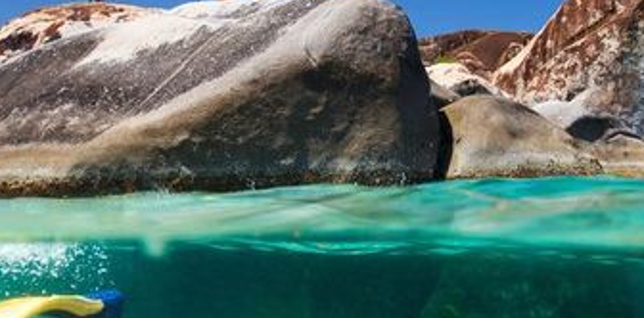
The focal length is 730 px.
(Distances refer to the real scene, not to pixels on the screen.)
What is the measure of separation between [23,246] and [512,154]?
24.3 feet

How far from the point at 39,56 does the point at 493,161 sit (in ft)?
23.2

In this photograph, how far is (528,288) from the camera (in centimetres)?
1542

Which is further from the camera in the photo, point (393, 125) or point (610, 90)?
point (610, 90)

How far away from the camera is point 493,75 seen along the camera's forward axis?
24.5 m

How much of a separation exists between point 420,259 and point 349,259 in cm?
135

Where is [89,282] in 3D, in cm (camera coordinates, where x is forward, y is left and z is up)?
(1465, 465, -248)

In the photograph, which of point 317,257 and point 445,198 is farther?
point 317,257

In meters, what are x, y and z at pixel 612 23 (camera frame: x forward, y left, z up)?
(19.37, -7.65, 3.54)

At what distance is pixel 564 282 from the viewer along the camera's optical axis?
48.3ft

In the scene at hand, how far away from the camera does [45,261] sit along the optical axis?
1234cm

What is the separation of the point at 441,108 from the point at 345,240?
2779 millimetres

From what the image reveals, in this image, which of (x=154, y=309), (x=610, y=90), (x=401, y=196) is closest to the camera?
(x=401, y=196)

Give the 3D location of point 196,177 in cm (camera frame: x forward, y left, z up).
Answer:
(962, 164, -25)

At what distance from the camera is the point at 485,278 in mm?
14694

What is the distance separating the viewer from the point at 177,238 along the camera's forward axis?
11.2 metres

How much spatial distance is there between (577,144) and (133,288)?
33.0ft

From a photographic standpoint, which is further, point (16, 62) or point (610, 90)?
point (610, 90)

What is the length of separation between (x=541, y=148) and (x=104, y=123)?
6.29 metres

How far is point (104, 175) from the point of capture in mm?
9732

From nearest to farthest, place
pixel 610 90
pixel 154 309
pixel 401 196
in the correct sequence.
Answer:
pixel 401 196
pixel 154 309
pixel 610 90

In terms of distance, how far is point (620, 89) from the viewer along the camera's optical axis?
18653mm

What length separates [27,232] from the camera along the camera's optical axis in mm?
10103
